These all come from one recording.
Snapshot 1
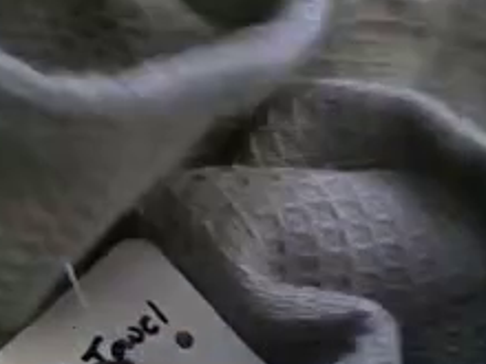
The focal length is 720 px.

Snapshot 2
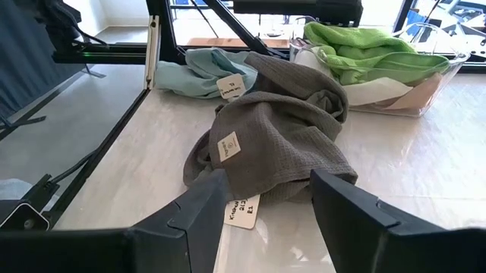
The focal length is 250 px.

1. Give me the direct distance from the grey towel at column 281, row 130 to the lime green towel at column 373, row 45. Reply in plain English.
The direct distance between the grey towel at column 281, row 130 and the lime green towel at column 373, row 45 works out to 25.4 cm.
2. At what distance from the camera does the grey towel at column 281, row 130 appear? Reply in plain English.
By my estimate, the grey towel at column 281, row 130 is 27.5 cm from the camera.
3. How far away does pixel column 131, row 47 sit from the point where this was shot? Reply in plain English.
Pixel column 131, row 47 has a depth from the camera of 57.9 cm.
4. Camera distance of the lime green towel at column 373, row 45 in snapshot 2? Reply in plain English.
Looking through the camera, the lime green towel at column 373, row 45 in snapshot 2 is about 40.1 cm away.
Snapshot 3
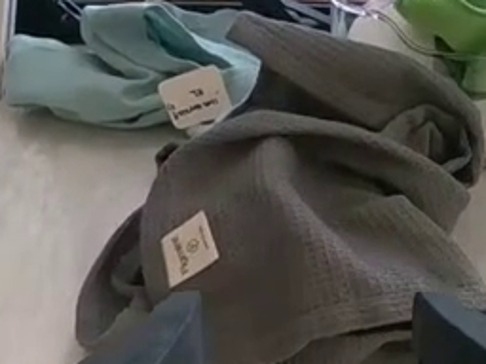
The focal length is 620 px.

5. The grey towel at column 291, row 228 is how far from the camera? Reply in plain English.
The depth at the grey towel at column 291, row 228 is 26.4 cm.
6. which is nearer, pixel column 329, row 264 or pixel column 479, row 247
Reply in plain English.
Weighing pixel column 329, row 264 against pixel column 479, row 247 for camera distance, the nearer is pixel column 329, row 264.
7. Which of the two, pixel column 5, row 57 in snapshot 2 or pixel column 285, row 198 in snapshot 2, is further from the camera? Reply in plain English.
Between pixel column 5, row 57 in snapshot 2 and pixel column 285, row 198 in snapshot 2, the object deeper in the scene is pixel column 5, row 57 in snapshot 2.
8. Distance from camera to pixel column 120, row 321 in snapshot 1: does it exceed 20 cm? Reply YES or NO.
NO
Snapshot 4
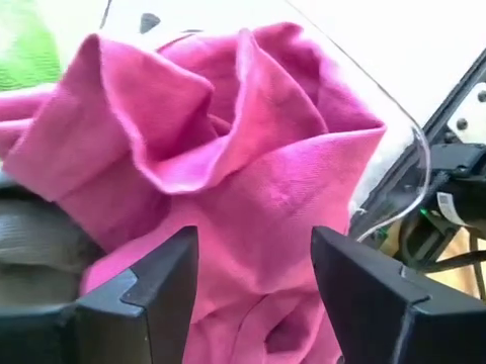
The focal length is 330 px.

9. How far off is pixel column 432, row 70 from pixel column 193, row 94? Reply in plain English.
The vector from pixel column 193, row 94 to pixel column 432, row 70 has a length of 24.4 cm.
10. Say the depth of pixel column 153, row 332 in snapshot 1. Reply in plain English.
Relative to the camera, pixel column 153, row 332 in snapshot 1 sits at a depth of 9.7 cm.
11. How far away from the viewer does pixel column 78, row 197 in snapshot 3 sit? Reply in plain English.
The depth of pixel column 78, row 197 in snapshot 3 is 38.8 cm.
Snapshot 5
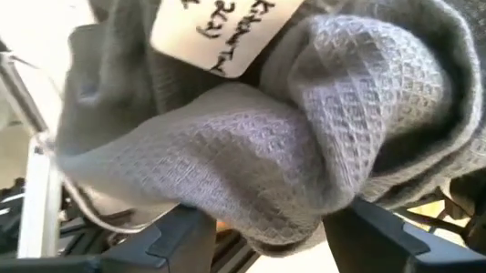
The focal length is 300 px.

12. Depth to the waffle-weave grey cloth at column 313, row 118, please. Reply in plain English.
From where the picture was taken, the waffle-weave grey cloth at column 313, row 118 is about 7.5 cm away.
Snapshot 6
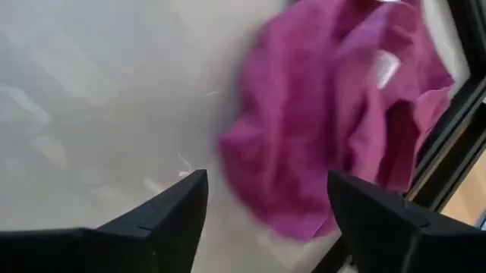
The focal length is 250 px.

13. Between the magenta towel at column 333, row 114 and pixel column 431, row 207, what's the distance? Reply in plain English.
In the real scene, the magenta towel at column 333, row 114 and pixel column 431, row 207 are separated by 19.3 cm, point to point.
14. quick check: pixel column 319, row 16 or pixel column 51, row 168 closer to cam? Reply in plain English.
Of pixel column 319, row 16 and pixel column 51, row 168, the one in front from the camera's view is pixel column 51, row 168.
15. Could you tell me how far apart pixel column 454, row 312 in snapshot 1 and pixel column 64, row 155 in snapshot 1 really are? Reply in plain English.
The direct distance between pixel column 454, row 312 in snapshot 1 and pixel column 64, row 155 in snapshot 1 works out to 6.1 cm.
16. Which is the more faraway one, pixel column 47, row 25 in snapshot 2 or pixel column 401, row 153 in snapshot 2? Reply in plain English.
Ranking pixel column 47, row 25 in snapshot 2 and pixel column 401, row 153 in snapshot 2 by depth, the farther comes out as pixel column 47, row 25 in snapshot 2.
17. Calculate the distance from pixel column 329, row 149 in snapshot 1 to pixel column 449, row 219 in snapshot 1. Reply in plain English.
The direct distance between pixel column 329, row 149 in snapshot 1 and pixel column 449, row 219 in snapshot 1 works out to 2.1 cm.
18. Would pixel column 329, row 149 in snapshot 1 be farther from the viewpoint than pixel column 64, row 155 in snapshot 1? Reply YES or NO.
YES
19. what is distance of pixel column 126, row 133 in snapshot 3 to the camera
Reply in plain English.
From the lens, pixel column 126, row 133 in snapshot 3 is about 44.5 cm away.
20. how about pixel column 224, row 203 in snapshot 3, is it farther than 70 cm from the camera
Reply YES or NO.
NO
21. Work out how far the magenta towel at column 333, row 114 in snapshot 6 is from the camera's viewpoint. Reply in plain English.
The picture puts the magenta towel at column 333, row 114 in snapshot 6 at a depth of 16.9 cm.
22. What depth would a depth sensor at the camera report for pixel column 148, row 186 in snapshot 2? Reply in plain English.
The camera sees pixel column 148, row 186 in snapshot 2 at a depth of 30.0 cm.
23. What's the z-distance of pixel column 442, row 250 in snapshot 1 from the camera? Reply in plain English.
Looking through the camera, pixel column 442, row 250 in snapshot 1 is about 10.7 cm away.
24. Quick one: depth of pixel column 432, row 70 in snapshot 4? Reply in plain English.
From where the picture was taken, pixel column 432, row 70 in snapshot 4 is about 28.3 cm away.
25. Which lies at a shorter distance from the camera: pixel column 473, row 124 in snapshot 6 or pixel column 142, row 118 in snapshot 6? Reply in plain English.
Depth-wise, of pixel column 473, row 124 in snapshot 6 and pixel column 142, row 118 in snapshot 6, the nearer is pixel column 142, row 118 in snapshot 6.
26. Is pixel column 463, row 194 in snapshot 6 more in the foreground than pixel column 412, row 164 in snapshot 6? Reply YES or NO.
NO
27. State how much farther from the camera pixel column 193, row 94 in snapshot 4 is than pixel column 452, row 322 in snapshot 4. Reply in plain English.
The offset in depth of pixel column 193, row 94 in snapshot 4 relative to pixel column 452, row 322 in snapshot 4 is 7.7 cm.
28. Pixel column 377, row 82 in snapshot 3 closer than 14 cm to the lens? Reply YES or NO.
NO
